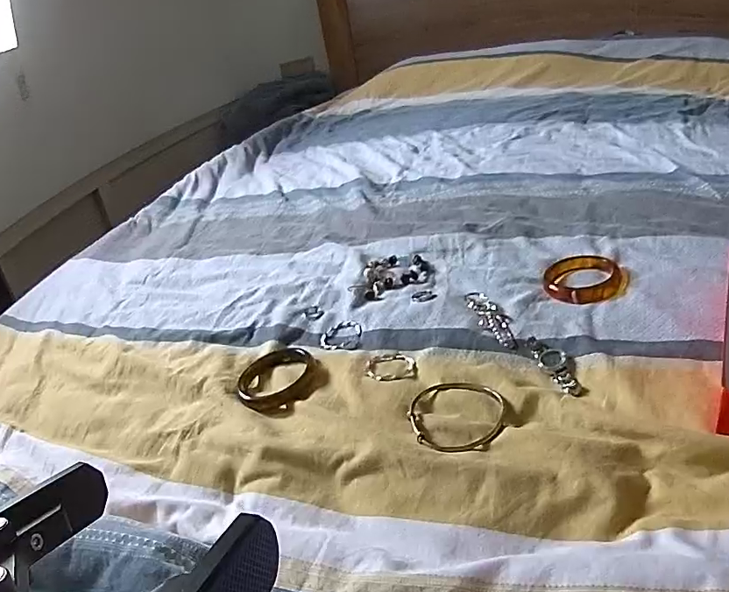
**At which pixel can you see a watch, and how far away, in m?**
x=552, y=361, 0.39 m

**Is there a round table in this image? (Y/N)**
N

